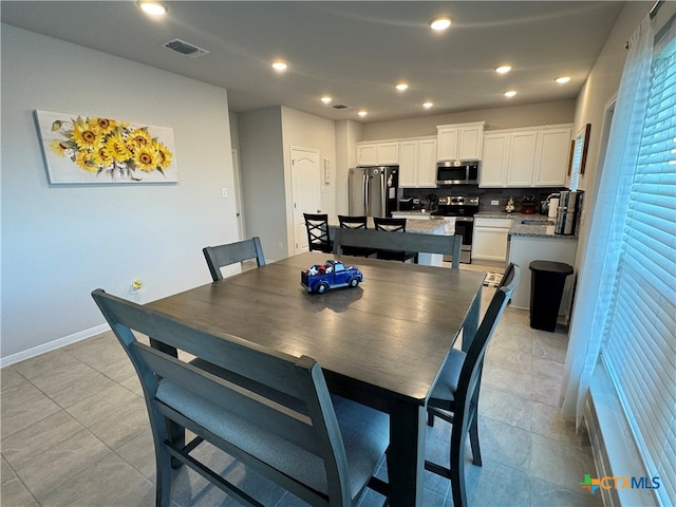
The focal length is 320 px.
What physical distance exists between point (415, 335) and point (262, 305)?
65 cm

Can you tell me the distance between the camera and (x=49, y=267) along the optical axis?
273 centimetres

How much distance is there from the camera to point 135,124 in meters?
3.20

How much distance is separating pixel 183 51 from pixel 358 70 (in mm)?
1728

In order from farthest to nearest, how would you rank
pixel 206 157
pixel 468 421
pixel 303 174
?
pixel 303 174 → pixel 206 157 → pixel 468 421

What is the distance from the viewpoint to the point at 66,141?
2.71 metres

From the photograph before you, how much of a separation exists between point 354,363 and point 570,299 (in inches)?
121

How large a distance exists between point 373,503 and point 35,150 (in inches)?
136

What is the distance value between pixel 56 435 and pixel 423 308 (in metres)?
2.18

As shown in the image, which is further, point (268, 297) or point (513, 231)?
point (513, 231)

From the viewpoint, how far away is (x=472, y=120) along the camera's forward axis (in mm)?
5461

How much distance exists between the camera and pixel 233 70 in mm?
3414

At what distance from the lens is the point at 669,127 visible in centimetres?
128

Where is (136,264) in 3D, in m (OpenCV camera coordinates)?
(-2.11, 0.12, 3.34)

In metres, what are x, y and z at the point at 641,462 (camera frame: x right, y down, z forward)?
(1.18, 0.81, 1.23)

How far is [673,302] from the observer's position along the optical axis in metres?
1.11

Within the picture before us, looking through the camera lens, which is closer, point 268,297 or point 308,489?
point 308,489

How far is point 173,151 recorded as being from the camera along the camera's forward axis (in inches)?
140

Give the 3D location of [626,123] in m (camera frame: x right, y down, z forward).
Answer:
(1.30, -0.59, 1.44)

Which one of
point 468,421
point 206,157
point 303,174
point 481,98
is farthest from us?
point 303,174

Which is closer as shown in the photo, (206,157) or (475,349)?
(475,349)

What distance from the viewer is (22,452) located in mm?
1709

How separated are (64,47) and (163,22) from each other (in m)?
1.02
